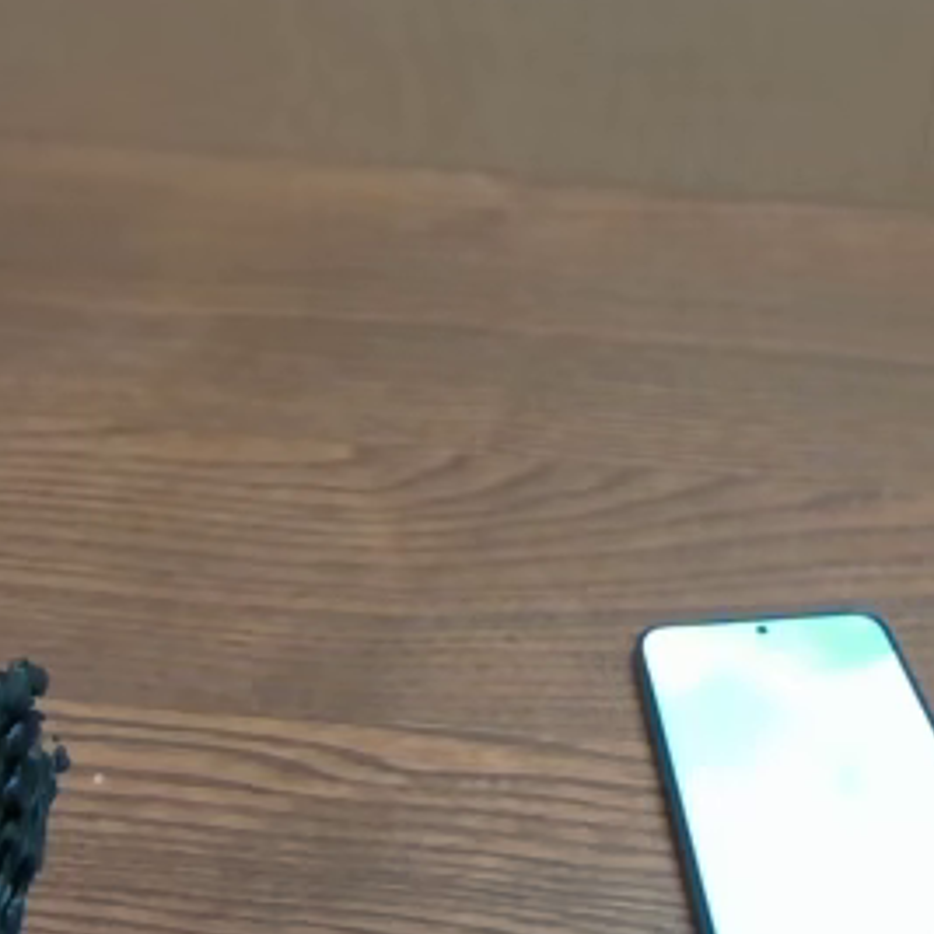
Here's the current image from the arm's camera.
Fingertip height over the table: 16.7 cm
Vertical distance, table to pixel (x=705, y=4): 9.8 cm
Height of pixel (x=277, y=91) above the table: 3.4 cm
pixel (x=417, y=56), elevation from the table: 5.9 cm
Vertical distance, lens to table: 24.5 cm
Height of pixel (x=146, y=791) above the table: 0.0 cm
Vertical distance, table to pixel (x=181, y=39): 5.9 cm
